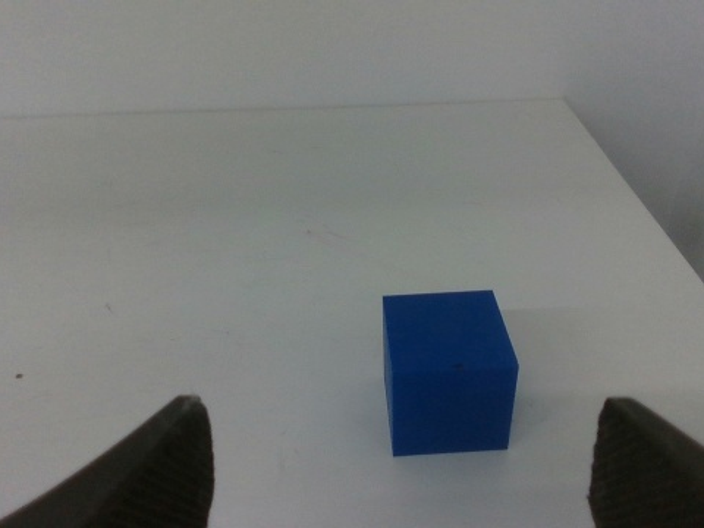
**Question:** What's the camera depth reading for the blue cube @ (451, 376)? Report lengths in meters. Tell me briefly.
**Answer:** The estimated depth of the blue cube @ (451, 376) from the camera is 0.261 m.

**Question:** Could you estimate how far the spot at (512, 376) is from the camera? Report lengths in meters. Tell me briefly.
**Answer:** The range from the camera to the spot at (512, 376) is 0.261 m.

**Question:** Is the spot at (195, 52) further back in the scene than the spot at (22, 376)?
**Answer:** Yes.

